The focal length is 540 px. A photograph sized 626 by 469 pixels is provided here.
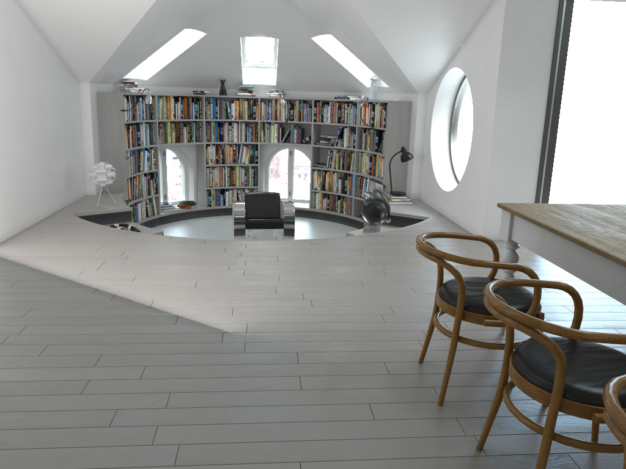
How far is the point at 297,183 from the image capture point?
3367 cm

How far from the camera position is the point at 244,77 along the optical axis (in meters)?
9.29

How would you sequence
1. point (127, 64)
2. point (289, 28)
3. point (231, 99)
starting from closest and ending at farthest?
point (127, 64) < point (289, 28) < point (231, 99)

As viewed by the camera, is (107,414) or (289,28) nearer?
(107,414)

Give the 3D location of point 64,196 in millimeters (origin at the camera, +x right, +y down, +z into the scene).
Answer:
(-2976, -256, 6490)

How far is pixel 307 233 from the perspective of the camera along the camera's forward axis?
27.6ft

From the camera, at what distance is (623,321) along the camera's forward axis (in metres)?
3.55

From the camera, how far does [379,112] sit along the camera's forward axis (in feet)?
26.4

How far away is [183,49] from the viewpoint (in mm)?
7978

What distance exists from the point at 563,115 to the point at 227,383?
19.9 metres

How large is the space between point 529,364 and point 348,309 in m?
1.80

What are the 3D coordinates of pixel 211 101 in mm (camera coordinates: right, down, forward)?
(-1710, -1971, 9102)

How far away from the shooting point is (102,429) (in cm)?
225

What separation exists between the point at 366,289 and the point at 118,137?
16.0 ft

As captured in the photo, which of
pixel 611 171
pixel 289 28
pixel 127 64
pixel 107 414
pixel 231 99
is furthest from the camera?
pixel 231 99

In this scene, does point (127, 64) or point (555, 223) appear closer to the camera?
point (555, 223)

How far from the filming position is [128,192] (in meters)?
7.80

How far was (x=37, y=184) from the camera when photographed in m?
5.71

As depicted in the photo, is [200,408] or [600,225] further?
[600,225]

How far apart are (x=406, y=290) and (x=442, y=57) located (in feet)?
11.6

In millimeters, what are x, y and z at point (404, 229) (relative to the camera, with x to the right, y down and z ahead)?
(995, 120, 5899)

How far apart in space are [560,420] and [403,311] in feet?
4.35

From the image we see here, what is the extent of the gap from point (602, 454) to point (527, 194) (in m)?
3.64
